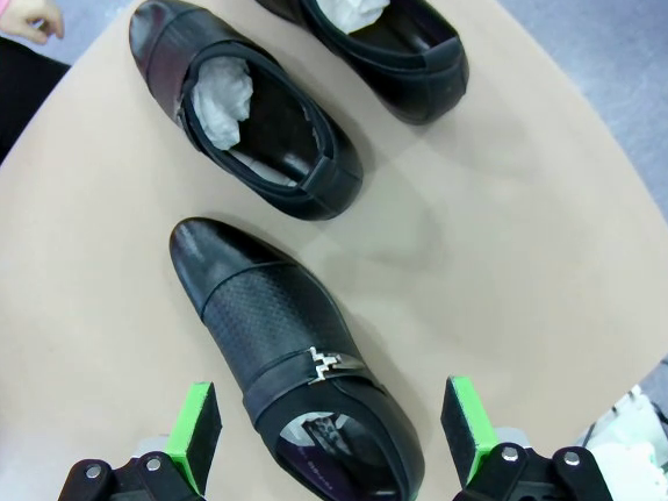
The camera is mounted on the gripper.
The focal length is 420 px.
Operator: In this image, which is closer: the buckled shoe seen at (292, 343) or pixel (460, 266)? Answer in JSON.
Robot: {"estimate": "buckled shoe seen at (292, 343)"}
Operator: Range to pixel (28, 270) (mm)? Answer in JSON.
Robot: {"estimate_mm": 374}
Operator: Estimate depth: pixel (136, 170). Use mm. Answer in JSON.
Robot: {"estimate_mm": 349}
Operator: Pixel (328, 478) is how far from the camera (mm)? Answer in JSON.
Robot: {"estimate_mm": 272}
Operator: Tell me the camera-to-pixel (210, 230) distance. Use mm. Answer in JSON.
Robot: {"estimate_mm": 312}
